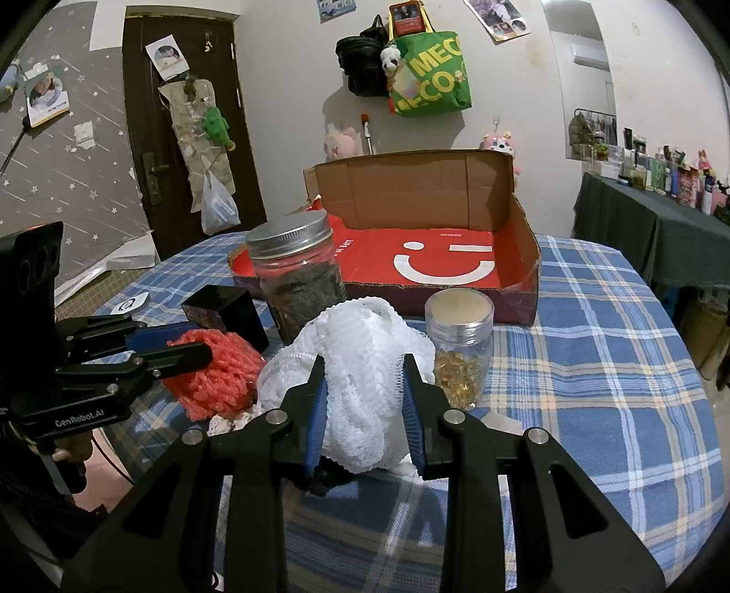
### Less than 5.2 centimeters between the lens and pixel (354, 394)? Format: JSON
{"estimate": false}

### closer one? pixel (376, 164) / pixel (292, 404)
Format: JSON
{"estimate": "pixel (292, 404)"}

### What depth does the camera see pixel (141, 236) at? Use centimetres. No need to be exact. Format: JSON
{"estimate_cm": 95}

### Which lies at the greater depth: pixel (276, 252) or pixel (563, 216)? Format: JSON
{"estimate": "pixel (563, 216)"}

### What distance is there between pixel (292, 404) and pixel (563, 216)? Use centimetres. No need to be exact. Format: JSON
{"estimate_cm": 144}

